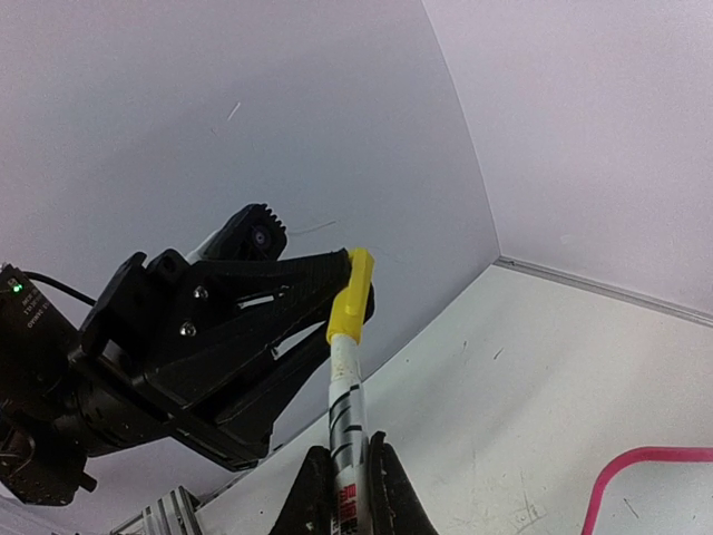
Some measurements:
Judging by eye, pixel (593, 243) is 56.1 centimetres from the camera.
Of pixel (642, 279) and pixel (544, 35), the shallower in depth is pixel (544, 35).
In camera coordinates, pixel (661, 152) has a depth of 37.7 centimetres.
The depth of pixel (671, 294) is 46.3 centimetres.
The distance separating pixel (671, 294) and pixel (430, 458) is roughly 45.8 centimetres.
In this image, the depth of pixel (430, 458) is roughly 44.7 centimetres.
